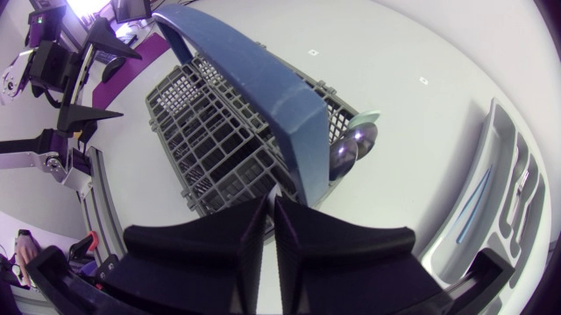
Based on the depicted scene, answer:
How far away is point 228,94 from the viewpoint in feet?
0.606

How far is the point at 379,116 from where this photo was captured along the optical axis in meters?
0.277

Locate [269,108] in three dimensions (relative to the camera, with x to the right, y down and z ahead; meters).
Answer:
(-0.001, -0.012, 0.060)

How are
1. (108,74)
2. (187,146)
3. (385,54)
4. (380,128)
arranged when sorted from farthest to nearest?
(108,74) → (385,54) → (380,128) → (187,146)

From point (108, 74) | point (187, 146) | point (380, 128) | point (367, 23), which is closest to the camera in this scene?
point (187, 146)

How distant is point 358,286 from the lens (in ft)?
0.109

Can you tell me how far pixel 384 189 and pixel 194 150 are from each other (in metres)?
0.233

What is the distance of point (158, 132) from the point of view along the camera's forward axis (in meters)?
0.178

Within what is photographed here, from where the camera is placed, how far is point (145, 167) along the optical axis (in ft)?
1.031

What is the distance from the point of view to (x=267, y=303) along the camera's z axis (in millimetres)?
195

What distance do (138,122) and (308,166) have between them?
1.406ft

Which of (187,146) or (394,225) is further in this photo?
(394,225)

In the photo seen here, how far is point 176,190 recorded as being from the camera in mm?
284

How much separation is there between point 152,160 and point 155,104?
15.7 centimetres

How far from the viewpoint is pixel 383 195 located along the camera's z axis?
22.8 centimetres

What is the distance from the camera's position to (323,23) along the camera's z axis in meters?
0.408

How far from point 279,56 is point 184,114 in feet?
0.861

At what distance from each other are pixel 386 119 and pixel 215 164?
0.849 feet

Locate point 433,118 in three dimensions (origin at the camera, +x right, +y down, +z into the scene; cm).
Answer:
(27.6, -5.0, 25.7)

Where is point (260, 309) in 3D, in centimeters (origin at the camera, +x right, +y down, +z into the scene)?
(-1.5, 20.6, 19.1)

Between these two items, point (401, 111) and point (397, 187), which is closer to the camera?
point (397, 187)

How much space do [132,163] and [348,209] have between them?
15.25 inches

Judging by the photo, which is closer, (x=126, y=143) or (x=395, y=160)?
(x=395, y=160)
